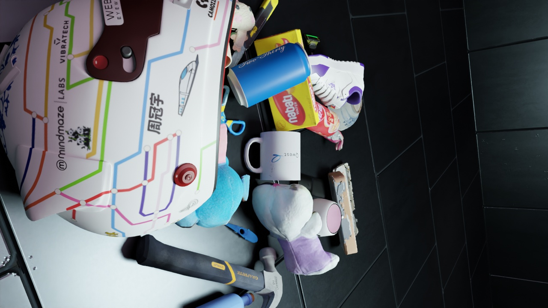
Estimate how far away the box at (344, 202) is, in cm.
105.6
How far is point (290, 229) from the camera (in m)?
0.744
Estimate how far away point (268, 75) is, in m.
0.702
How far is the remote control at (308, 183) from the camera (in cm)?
95.4
